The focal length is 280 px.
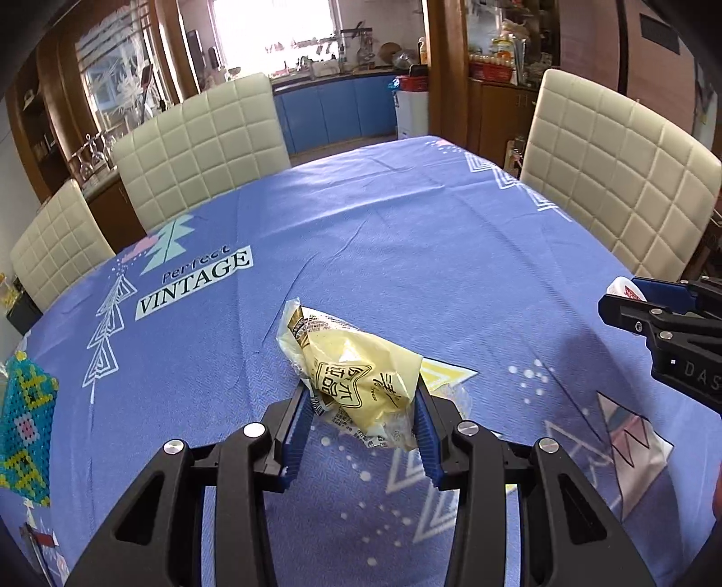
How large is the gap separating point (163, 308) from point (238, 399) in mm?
164

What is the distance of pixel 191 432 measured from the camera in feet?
0.543

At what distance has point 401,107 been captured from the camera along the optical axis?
1.641 m

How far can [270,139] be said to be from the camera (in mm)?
490

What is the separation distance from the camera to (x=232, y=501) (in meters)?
0.047

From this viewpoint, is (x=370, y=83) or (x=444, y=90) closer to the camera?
(x=444, y=90)

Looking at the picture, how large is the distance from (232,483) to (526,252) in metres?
0.286

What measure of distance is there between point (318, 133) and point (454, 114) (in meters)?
1.612

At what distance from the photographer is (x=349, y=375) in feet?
0.338

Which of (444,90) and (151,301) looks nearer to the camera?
(151,301)

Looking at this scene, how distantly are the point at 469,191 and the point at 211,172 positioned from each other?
52.6 centimetres

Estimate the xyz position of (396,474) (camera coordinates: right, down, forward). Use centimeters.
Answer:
(2.1, 9.8, 14.1)

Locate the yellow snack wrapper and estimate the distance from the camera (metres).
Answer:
(356, 375), 0.103 metres

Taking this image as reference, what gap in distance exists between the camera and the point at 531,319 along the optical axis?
0.628ft

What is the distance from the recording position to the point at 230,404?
179 mm

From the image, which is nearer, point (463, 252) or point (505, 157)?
point (463, 252)

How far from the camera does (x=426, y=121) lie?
5.258 feet

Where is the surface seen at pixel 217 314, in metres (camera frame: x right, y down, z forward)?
(-0.134, 0.007, 0.236)

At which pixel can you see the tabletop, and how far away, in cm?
[406,252], 25.4 cm
